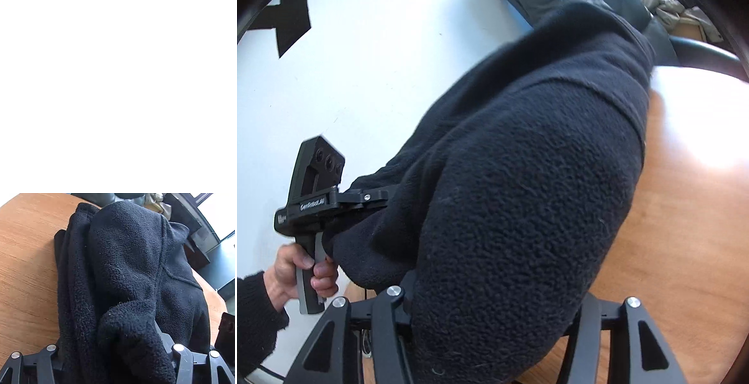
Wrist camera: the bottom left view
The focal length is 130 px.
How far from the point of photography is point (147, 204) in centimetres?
101.4

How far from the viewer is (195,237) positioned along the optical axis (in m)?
1.465

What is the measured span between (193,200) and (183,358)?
1.957m

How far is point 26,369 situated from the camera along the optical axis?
6.0 cm

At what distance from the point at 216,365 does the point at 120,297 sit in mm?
84

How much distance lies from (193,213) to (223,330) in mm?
1848

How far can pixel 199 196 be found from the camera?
3.866ft

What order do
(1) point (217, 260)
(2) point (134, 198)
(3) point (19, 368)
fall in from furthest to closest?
1. (1) point (217, 260)
2. (2) point (134, 198)
3. (3) point (19, 368)

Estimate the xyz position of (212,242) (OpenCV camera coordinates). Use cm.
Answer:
(164.9, -80.4, 171.9)

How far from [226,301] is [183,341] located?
1.928 m

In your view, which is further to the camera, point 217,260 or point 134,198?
point 217,260

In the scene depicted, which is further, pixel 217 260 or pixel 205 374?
pixel 217 260

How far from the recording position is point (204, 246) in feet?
5.922

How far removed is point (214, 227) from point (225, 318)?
2166 millimetres

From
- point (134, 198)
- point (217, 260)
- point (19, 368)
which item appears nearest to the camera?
point (19, 368)

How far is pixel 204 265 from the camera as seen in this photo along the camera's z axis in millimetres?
1743

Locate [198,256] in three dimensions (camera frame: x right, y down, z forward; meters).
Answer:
(1.171, -0.464, 1.607)

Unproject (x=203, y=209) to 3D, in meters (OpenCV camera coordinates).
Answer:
(1.240, -1.143, 1.321)

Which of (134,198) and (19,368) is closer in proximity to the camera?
(19,368)

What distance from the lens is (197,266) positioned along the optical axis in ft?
5.888

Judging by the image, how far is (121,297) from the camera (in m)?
0.097

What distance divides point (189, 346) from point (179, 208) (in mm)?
1385

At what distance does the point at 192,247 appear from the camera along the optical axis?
1512 mm
